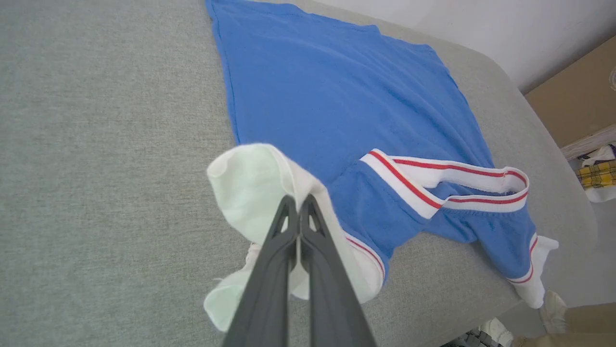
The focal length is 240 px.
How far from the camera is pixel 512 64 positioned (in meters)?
0.812

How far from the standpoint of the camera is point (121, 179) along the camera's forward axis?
0.158 metres

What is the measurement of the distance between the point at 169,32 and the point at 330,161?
0.655 ft

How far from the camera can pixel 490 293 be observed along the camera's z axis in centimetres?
23.6

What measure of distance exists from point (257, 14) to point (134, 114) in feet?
0.622

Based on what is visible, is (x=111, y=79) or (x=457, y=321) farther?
(x=457, y=321)

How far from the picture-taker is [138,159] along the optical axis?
0.166m

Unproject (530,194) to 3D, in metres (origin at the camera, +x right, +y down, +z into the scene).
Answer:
(0.324, 0.039, 0.333)

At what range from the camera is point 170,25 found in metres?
0.231

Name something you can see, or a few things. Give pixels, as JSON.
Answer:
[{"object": "brown board", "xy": [577, 96]}]

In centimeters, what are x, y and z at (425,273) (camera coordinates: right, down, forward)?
(10.9, 9.7, 21.7)

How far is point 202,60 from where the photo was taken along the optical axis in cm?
22.2

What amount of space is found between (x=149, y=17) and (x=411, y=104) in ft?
0.974

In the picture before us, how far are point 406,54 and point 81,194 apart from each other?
0.404m

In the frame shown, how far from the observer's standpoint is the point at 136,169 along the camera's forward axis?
16.4cm

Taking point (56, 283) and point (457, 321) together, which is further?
point (457, 321)

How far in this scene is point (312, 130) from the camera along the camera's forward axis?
0.224 m
